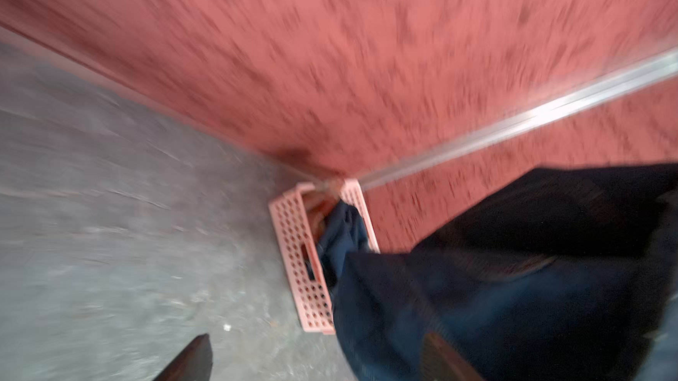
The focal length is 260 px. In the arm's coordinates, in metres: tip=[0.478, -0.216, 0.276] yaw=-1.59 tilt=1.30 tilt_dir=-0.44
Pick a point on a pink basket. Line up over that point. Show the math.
Pink basket: at (293, 250)
Going straight down, the gripper lands at: (49, 376)
Offset right in the picture ≈ 0.259 m
Offset up in the picture ≈ 0.192 m
Picture right, in the arm's axes = (cos(yaw), sin(yaw)) = (cos(-1.59), sin(-1.59)) = (-0.019, -1.000)
Picture up, in the arm's axes = (-sin(yaw), cos(yaw)) = (1.000, -0.019)
Move = offset right × picture right + offset up × picture up = 0.259 × (-0.019, -1.000) + 0.192 × (1.000, -0.019) = (0.187, -0.263) m
New position = tip + move = (0.478, -0.216) + (0.187, -0.263) = (0.665, -0.479) m
Distance to move = √(0.187² + (-0.263)²) = 0.323 m
Already lined up (within 0.02 m)? 0.323 ≥ 0.02, so no
